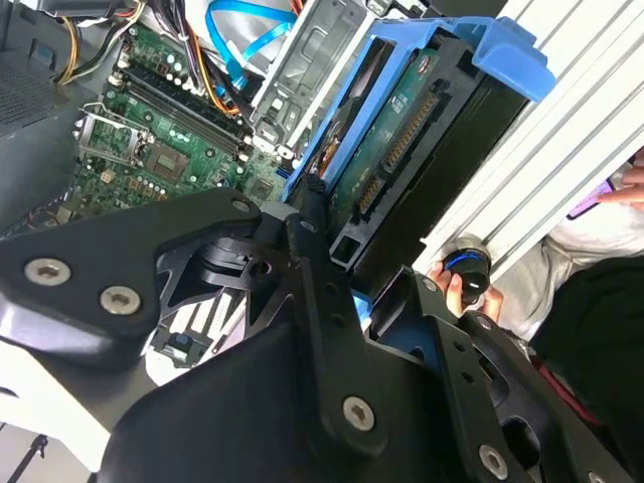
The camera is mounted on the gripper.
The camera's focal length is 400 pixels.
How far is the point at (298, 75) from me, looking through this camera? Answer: Its depth is about 0.292 meters.
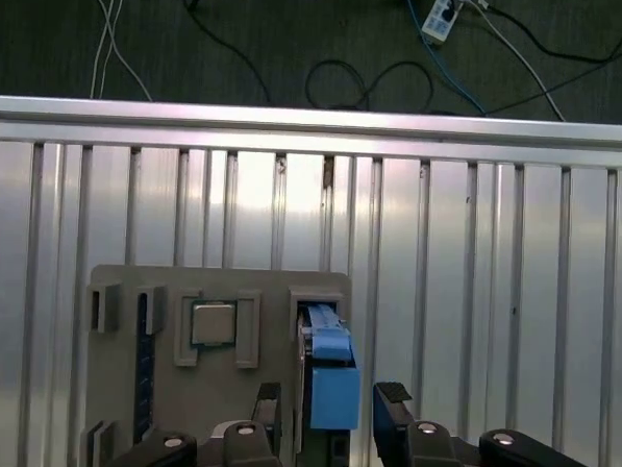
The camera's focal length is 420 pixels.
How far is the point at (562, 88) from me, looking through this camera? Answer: Its depth is about 1.236 meters.
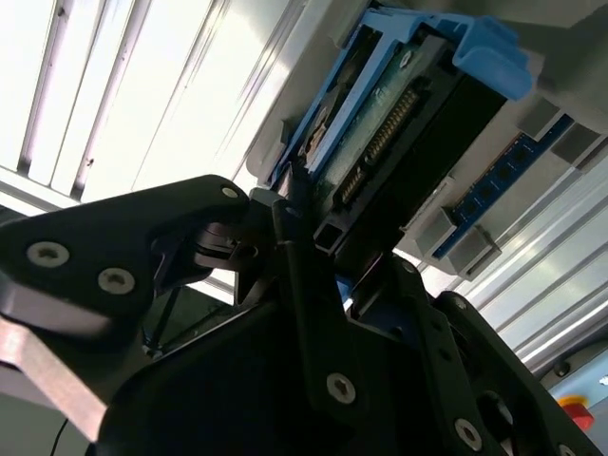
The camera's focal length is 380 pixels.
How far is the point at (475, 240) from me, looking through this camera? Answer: Its depth is about 0.298 meters.
